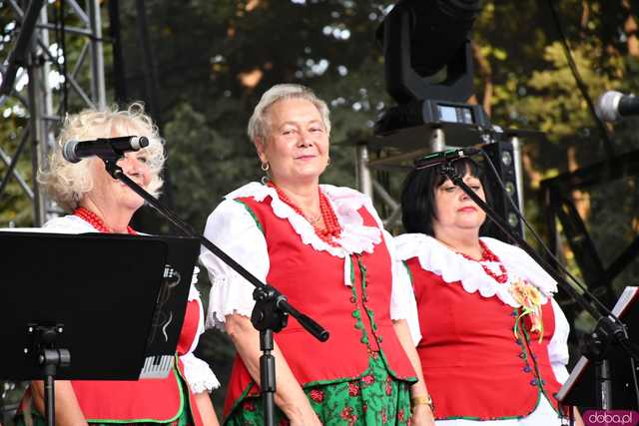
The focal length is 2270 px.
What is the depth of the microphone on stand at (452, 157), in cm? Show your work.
Edges: (414, 165), (481, 148)
Physical size: about 19.9 cm
Size in the image = sqrt((481 - 414)^2 + (165 - 148)^2) = 69 px
Depth = focal length * physical size / size in the image = 2270 * 19.9 / 69 = 654.7 cm
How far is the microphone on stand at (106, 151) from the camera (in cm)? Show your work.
Edges: (62, 152), (148, 145)
Physical size: about 21.0 cm
Size in the image = sqrt((148 - 62)^2 + (152 - 145)^2) = 86 px
Depth = focal length * physical size / size in the image = 2270 * 21.0 / 86 = 554.3 cm
